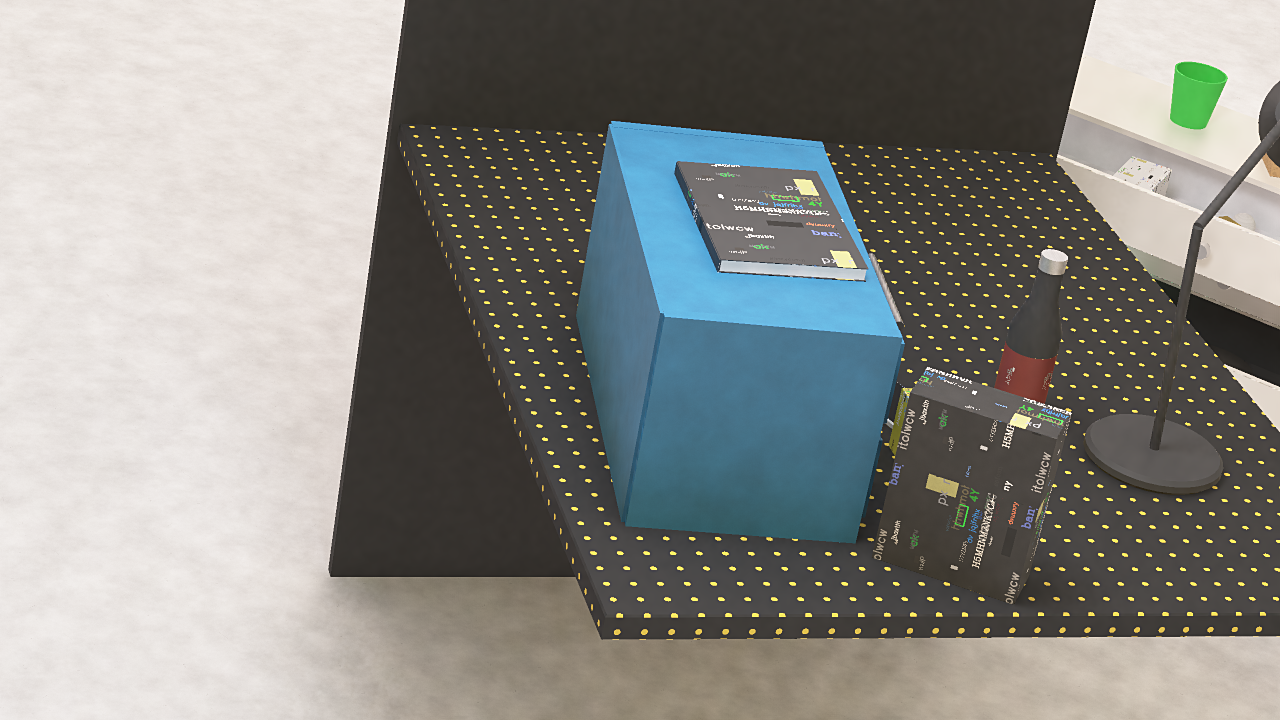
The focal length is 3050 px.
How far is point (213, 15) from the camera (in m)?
6.036
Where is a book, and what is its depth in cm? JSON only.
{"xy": [769, 222], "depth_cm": 327.1}
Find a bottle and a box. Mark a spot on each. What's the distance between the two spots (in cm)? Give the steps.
Bottle: at (1035, 334), depth ≈ 341.3 cm
Box: at (970, 484), depth ≈ 313.3 cm
Offset across the image ≈ 18.8 cm
Depth offset = 341.3 - 313.3 = 28.0 cm
Distance = √(offset across the image² + depth offset²) = √(18.8² + 28.0²) = 33.7 cm
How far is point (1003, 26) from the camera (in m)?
4.141
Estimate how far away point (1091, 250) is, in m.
3.992
